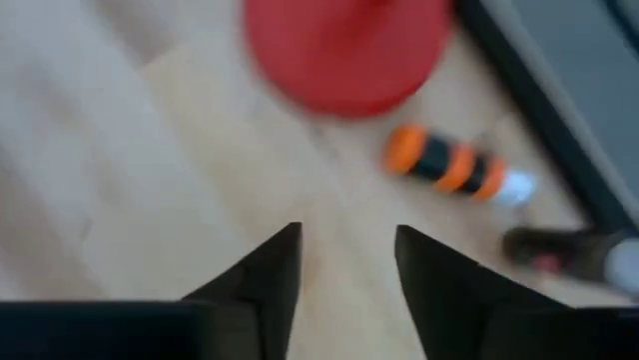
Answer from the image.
**Question:** Work out how far point [193, 43] is from the camera's viewpoint.
A) 13.0 inches B) 8.9 inches
**Answer:** B

**Question:** I need to know: is point [217, 150] over 6 inches from the camera?
A) Yes B) No
**Answer:** A

**Question:** Does point [130, 223] fall at a range of less than 10 inches from the camera?
A) No B) Yes
**Answer:** B

**Question:** Could you estimate how far point [103, 136] is from the camera?
A) 27.3 inches B) 8.3 inches C) 18.4 inches D) 12.4 inches
**Answer:** B

